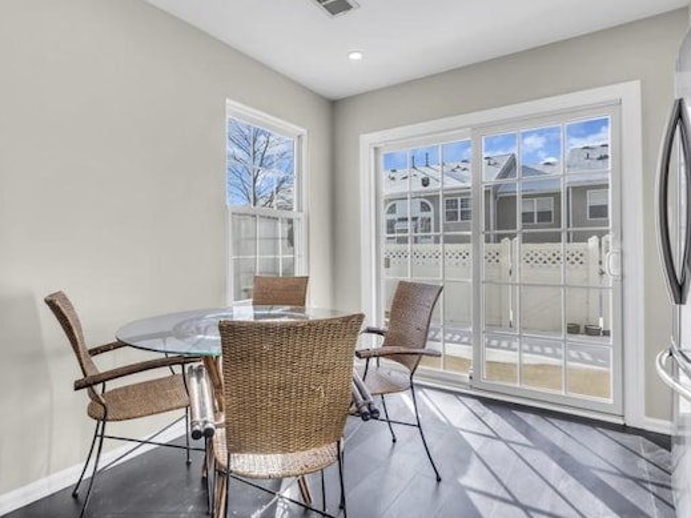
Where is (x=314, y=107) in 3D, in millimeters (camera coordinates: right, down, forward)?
(-302, -1447, 3927)

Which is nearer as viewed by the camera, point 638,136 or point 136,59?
point 136,59

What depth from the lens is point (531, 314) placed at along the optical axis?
330cm

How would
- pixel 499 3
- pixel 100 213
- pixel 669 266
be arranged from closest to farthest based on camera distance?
1. pixel 669 266
2. pixel 100 213
3. pixel 499 3

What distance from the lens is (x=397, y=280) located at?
13.1 ft

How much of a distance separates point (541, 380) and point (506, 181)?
1.54 metres

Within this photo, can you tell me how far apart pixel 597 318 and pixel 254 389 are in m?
2.72

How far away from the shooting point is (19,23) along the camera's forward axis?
186 centimetres

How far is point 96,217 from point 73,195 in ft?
0.53

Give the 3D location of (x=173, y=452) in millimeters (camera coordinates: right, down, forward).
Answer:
(-1039, 1161, 2462)

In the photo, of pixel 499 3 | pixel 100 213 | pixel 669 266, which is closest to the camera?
pixel 669 266

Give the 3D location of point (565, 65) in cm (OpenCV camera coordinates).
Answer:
(156, -138, 308)

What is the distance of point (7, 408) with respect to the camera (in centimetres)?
183

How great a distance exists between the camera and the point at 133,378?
2.43 metres

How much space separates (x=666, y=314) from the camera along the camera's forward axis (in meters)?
2.81

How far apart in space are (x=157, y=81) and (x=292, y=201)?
1554mm

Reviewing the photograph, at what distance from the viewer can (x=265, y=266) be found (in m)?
3.43

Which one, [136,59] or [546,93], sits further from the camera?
[546,93]

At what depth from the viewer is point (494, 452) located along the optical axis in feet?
8.37

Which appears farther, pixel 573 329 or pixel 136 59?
pixel 573 329

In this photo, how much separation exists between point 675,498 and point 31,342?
3040 millimetres

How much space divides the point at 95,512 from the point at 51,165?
5.49 feet

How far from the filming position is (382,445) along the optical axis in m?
2.60
